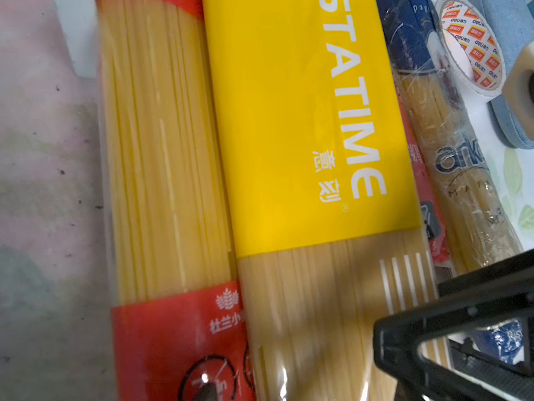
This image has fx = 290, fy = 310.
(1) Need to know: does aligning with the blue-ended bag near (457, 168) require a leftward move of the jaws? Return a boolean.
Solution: False
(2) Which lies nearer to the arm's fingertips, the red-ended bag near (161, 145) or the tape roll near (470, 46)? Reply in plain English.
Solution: Between the red-ended bag near (161, 145) and the tape roll near (470, 46), the end effector is closest to the red-ended bag.
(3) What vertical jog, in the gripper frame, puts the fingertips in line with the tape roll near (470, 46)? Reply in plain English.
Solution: The TCP, moving up or down in the gripper's own frame to center on the tape roll near (470, 46), needs to go 101mm up.
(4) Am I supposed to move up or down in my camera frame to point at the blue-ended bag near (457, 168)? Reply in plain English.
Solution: To be aimed dead at the blue-ended bag near (457, 168), I should move in my camera view up.
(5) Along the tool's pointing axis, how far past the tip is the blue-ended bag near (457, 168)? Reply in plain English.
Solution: The approach-axis offset between the TCP and the blue-ended bag near (457, 168) is 121mm.
